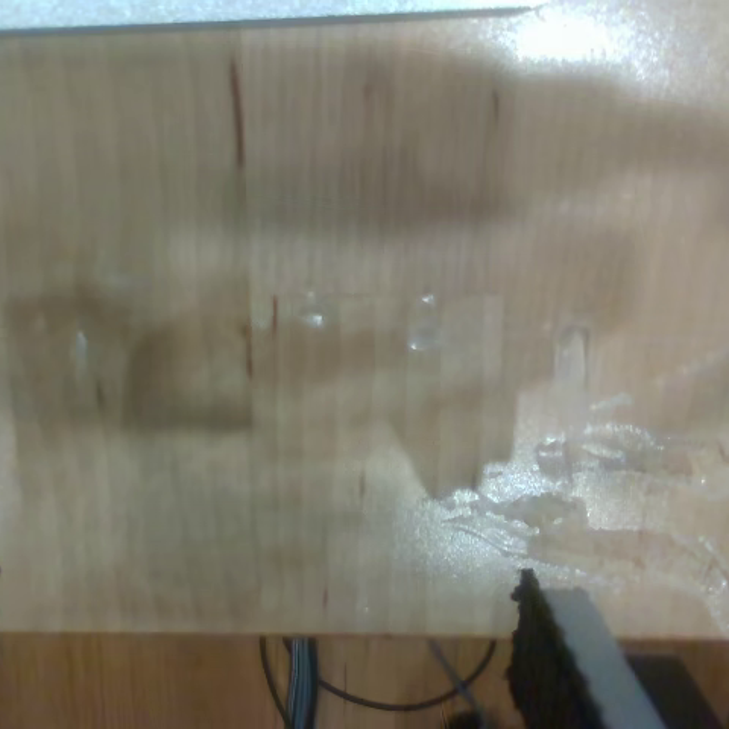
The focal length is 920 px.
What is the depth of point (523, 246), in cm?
15.2
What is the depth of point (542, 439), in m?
0.162
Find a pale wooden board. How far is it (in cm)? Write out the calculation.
Pixel: (243, 456)
Endpoints: (246, 31), (246, 629)
Apparent size = 629 - 31 = 598 px
Actual size ≈ 10.6 cm
Distance = focal length * actual size / apparent size = 920 * 10.6 / 598 = 16.3 cm
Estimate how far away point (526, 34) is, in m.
0.142
